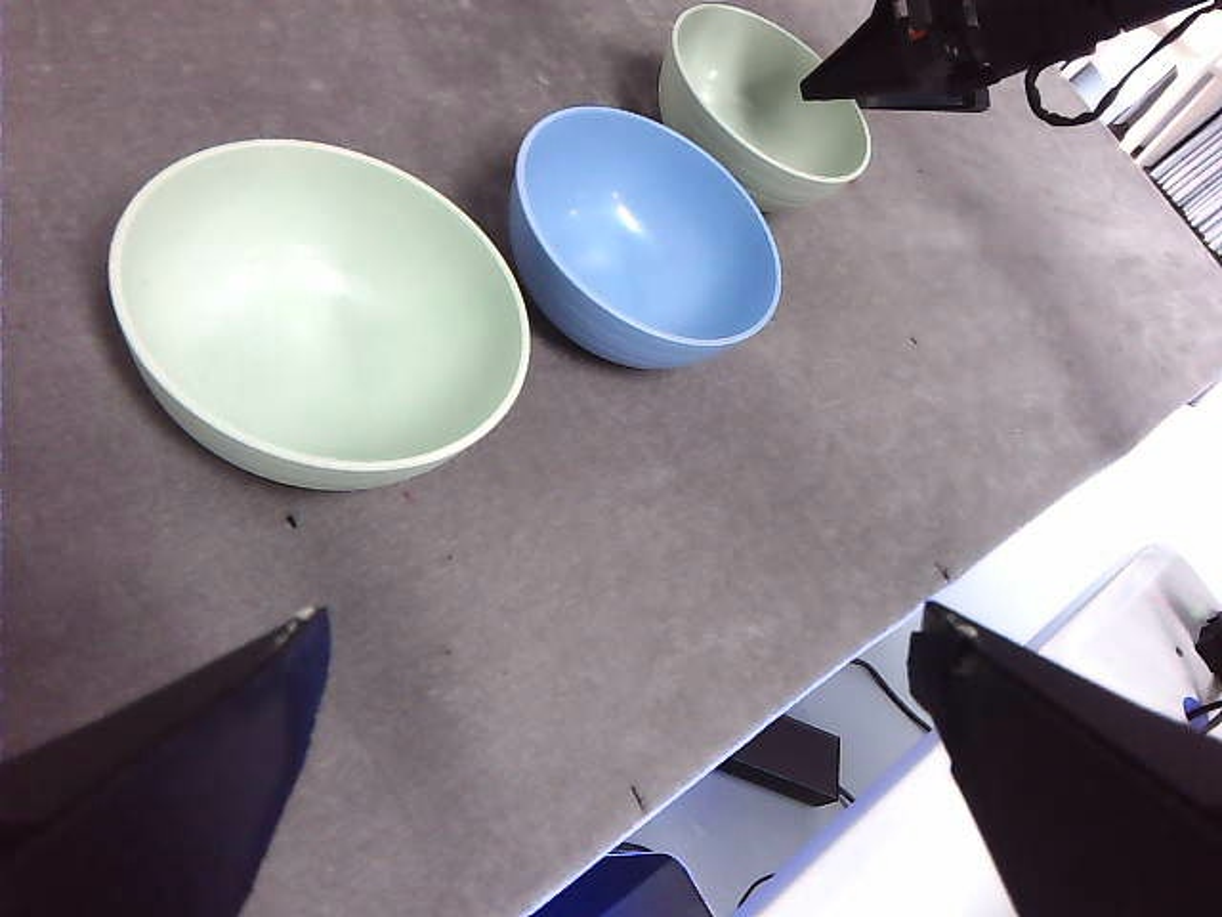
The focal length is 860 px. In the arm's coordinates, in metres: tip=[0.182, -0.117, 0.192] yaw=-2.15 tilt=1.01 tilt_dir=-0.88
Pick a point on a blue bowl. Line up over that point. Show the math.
Blue bowl: at (646, 234)
Where the gripper would land: (365, 870)
Gap right in the picture ≈ 0.094 m
Gap up in the picture ≈ 0.311 m
Picture right, in the arm's axes = (cos(yaw), sin(yaw)) = (cos(-2.15), sin(-2.15)) = (-0.547, -0.837)
Picture up, in the arm's axes = (-sin(yaw), cos(yaw)) = (0.837, -0.547)
Move = gap right × picture right + gap up × picture up = 0.094 × (-0.547, -0.837) + 0.311 × (0.837, -0.547) = (0.209, -0.249) m
Goal = tip + move = (0.182, -0.117) + (0.209, -0.249) = (0.391, -0.366) m
Length of the move = √(0.209² + (-0.249)²) = 0.325 m
Lined up before moving (within 0.02 m)? 0.325 ≥ 0.02, so no
